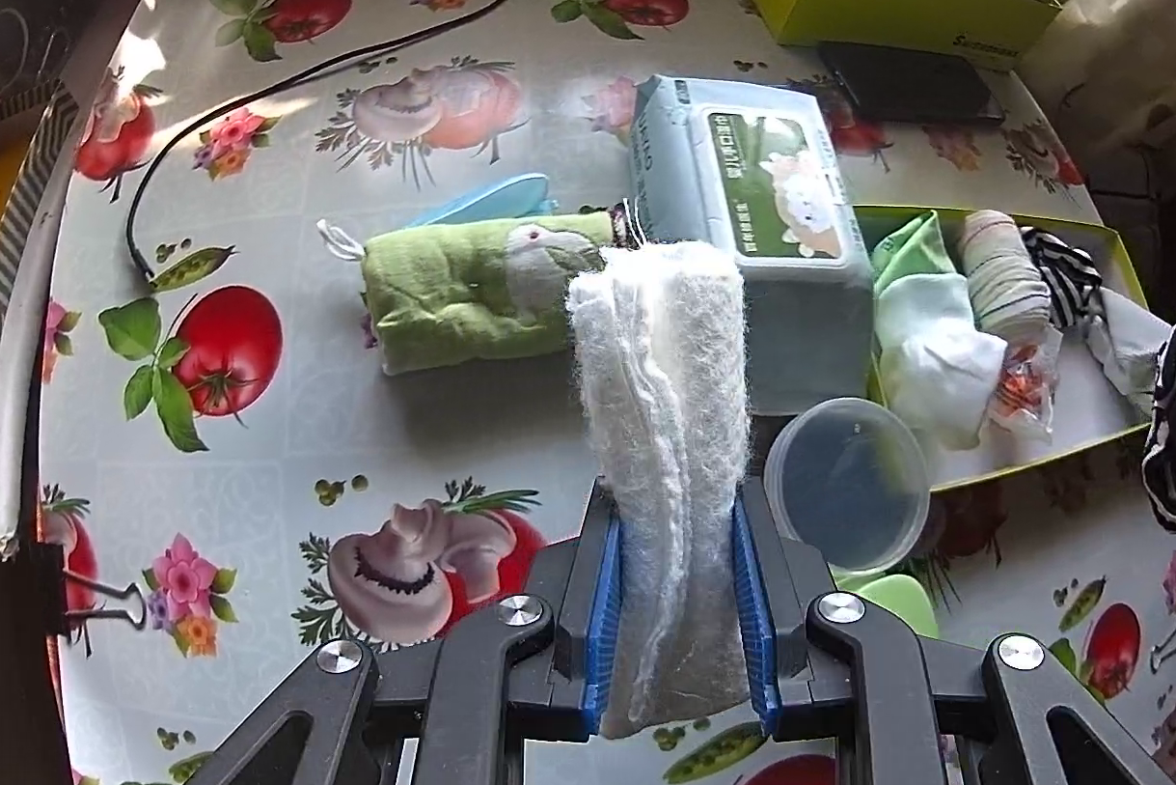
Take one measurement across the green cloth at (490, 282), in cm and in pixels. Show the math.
Physical size ~ 5.7 cm
Endpoints: (482, 221), (501, 357)
Size in the image = sqrt((501 - 482)**2 + (357 - 221)**2) = 137 px
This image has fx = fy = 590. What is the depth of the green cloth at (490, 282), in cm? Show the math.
Distance = focal length * physical size / size in the image = 590 * 5.7 / 137 = 24.5 cm
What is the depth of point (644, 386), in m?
0.105
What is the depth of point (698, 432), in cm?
11.0
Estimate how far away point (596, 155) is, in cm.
31.5
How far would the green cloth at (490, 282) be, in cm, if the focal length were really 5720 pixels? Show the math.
Distance = focal length * physical size / size in the image = 5720 * 5.7 / 137 = 238.0 cm
